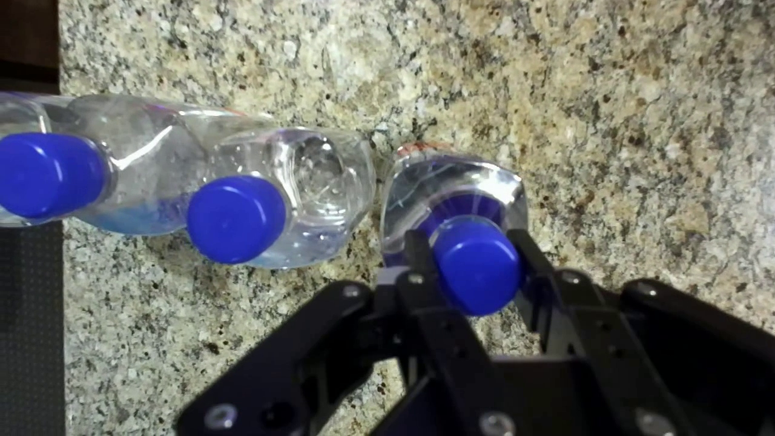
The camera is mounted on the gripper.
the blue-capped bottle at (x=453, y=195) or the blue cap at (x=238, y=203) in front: blue cap
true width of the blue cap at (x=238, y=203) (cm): 3
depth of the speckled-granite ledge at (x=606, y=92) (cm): 30
